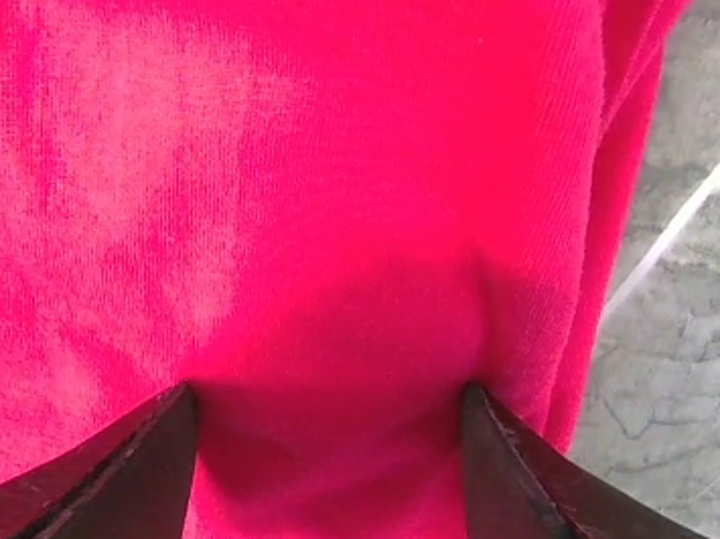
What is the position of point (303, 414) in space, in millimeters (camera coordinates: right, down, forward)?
(-10, 25, 139)

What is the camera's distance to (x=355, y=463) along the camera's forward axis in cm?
14.3

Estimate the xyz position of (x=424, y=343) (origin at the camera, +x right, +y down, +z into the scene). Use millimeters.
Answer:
(11, 12, 132)

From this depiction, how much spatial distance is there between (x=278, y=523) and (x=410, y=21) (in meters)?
0.09

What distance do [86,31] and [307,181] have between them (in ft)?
0.14

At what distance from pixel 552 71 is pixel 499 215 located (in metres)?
0.02

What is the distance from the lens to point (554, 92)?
0.11m

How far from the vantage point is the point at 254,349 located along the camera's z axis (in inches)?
5.35

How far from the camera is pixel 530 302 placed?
0.415 ft

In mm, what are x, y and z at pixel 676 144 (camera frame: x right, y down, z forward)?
(51, -20, 130)

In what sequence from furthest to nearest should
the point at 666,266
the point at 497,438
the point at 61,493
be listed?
the point at 666,266 → the point at 497,438 → the point at 61,493

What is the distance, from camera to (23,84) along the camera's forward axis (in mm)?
132

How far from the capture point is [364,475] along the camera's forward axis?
0.14 meters

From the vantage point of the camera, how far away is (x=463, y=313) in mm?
130

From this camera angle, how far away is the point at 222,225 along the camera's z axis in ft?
0.43

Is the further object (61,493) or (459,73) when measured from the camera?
(459,73)

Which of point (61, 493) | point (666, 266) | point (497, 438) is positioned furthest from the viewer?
point (666, 266)

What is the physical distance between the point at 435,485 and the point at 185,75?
0.272 feet

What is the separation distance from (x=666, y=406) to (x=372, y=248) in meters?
0.07

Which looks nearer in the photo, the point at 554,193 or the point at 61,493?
the point at 61,493

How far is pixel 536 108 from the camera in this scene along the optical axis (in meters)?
0.12
